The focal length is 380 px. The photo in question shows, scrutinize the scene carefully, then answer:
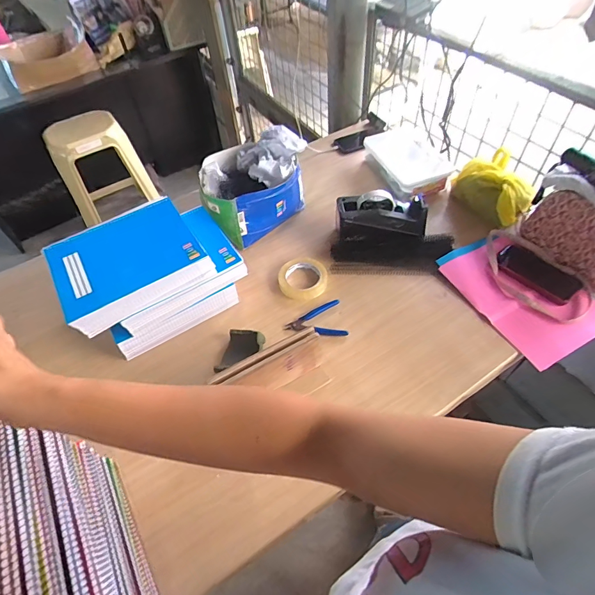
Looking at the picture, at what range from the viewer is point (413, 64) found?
3.396ft

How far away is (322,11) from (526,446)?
1329mm

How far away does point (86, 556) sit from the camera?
0.401 metres

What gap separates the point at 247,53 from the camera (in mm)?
1987

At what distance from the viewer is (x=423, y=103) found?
1.094 metres

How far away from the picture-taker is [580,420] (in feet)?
3.737

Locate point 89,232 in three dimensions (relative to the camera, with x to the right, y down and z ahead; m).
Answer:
(-0.408, -0.128, 0.750)

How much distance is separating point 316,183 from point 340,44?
0.425 m

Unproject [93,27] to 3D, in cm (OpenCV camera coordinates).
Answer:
(-112.2, -148.4, 209.3)

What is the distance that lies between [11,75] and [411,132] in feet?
6.683

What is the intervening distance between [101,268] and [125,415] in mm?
489

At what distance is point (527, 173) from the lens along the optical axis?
923 mm

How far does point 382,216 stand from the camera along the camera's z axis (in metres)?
0.877

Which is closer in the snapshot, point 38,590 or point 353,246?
point 38,590

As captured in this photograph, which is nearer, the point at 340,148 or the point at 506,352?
the point at 506,352

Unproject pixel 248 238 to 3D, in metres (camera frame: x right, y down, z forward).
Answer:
(-0.118, -0.143, 0.919)

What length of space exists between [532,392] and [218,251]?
3.535 ft

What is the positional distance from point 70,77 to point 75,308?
6.625 feet

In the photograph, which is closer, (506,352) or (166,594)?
(166,594)

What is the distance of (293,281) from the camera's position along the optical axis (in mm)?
861

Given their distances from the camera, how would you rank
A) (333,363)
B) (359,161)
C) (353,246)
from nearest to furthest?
(333,363) < (353,246) < (359,161)

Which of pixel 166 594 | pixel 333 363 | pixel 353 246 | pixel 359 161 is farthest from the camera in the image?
pixel 359 161

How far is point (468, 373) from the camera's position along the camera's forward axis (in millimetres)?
774
